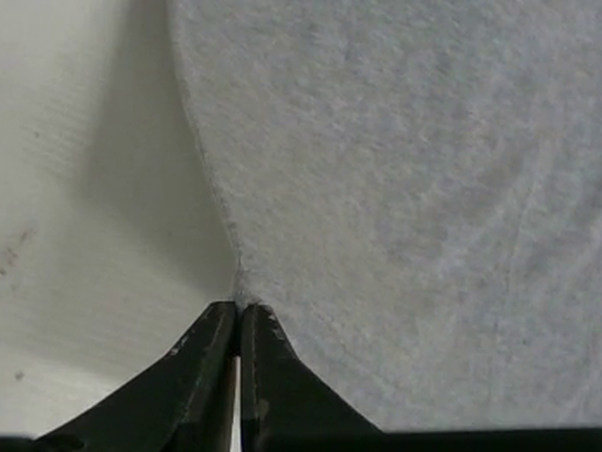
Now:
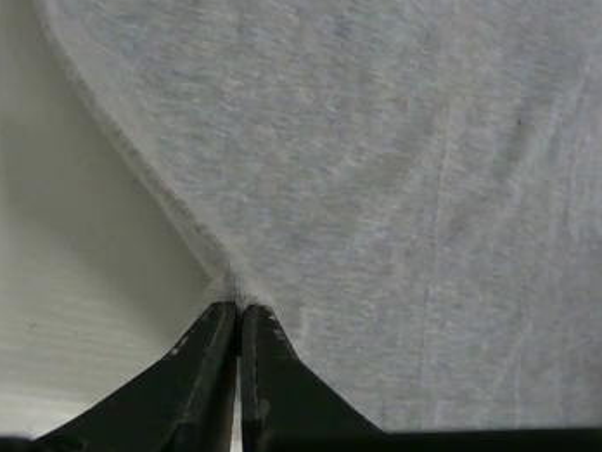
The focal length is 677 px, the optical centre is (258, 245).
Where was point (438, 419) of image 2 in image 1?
hidden
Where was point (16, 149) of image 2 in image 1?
[131, 138]
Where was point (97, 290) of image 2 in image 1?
[186, 275]
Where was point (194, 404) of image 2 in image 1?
on the gripper
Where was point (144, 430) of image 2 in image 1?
on the gripper
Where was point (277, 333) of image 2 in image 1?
on the gripper
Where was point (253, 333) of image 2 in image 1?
on the gripper
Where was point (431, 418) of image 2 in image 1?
hidden
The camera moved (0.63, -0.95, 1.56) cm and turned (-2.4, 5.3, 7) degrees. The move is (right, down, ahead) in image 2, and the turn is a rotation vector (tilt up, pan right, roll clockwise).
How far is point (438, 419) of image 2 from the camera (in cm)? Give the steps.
In image 1: hidden, so can't triangulate
Depth by eye: about 29.0 cm
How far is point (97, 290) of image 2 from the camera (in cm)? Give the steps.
In image 1: (186, 275)
Lens distortion: small
Without the rotation = (186, 275) rotated by (2.4, -5.3, -7) degrees = (125, 259)
Parallax in y = 259 - 290 = -31 px
Pixels from centre = 259 - 245 = 14 px
Depth = (focal length * move down - pixels from centre * move ahead) / parallax = (677 * (-0.95) - 14 * 1.56) / (-31) = (-643.15 - 21.84) / (-31) = -664.99 / (-31) = 21.5 cm
